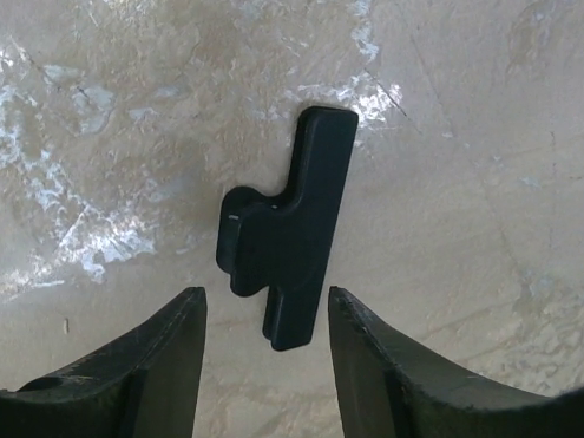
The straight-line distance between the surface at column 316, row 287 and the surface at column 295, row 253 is 2.1 centimetres.
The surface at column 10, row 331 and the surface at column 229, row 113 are 12.6 centimetres apart.
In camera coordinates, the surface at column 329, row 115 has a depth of 16.4 centimetres.
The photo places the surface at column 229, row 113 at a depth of 16.5 centimetres.
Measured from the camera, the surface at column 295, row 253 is 17.8 centimetres away.
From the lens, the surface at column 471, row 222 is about 19.9 centimetres away.
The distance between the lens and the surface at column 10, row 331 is 18.1 centimetres.
